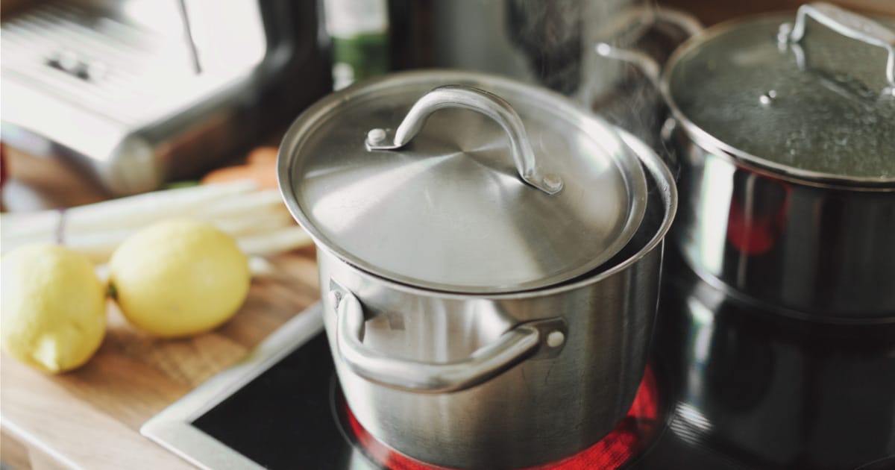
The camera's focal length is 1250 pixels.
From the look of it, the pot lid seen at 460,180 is 25.9 inches from the camera.
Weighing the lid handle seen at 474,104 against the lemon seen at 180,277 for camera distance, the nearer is the lid handle.
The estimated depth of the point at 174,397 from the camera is 29.8 inches.
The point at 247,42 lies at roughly 37.4 inches from the camera.
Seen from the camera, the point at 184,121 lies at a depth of 36.1 inches.
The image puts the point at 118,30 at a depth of 38.5 inches.
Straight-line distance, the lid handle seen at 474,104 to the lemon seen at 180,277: 9.4 inches.
